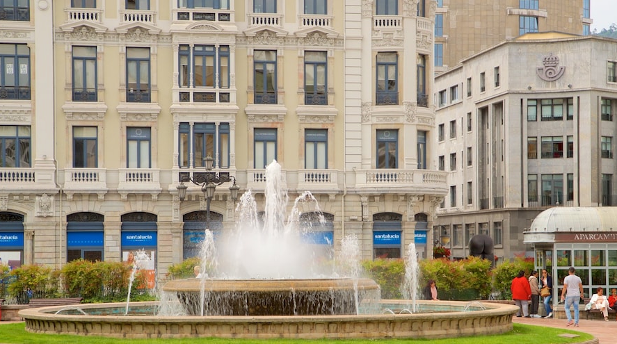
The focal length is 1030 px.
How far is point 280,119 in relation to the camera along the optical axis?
47094 mm

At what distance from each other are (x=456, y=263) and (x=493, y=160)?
111 ft

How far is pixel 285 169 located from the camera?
4689cm

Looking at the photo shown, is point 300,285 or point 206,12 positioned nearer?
point 300,285

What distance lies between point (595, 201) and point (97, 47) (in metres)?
34.8

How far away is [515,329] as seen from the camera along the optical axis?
965 inches

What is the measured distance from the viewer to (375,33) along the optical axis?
47.7 m

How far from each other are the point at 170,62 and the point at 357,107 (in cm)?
875

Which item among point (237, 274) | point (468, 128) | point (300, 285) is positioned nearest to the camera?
point (300, 285)

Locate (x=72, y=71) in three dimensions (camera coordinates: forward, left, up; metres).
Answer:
(45.76, 10.44, 4.47)

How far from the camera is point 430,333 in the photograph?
21.4 m

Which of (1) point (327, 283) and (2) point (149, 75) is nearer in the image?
(1) point (327, 283)

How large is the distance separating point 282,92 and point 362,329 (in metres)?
27.3

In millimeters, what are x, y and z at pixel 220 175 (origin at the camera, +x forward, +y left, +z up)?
(42319, 3624, -143)

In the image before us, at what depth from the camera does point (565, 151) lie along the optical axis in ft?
220

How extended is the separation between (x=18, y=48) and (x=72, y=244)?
29.3 ft

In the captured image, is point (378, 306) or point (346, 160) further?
point (346, 160)

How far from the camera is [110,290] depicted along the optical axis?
35480mm

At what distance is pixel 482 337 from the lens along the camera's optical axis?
22.1 meters

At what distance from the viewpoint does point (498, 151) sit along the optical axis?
69.8m

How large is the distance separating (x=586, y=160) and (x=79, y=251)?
35.0 metres

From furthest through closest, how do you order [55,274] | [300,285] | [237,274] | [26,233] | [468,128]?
[468,128] > [26,233] > [55,274] > [237,274] > [300,285]

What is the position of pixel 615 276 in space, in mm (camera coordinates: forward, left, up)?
(34473, -10321, -3503)
